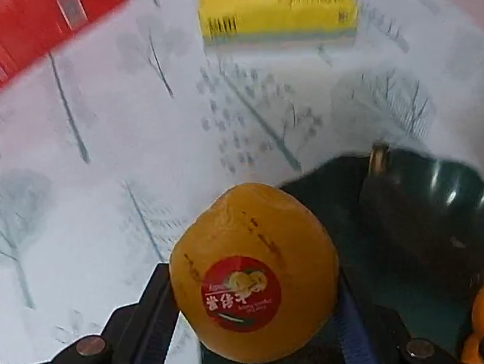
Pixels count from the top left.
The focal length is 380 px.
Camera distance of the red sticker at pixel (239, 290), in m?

0.086 m

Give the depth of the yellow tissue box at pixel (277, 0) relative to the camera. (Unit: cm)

28.9 cm

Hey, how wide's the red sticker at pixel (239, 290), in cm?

1.9 cm

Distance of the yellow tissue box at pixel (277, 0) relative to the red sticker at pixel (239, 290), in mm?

266 mm

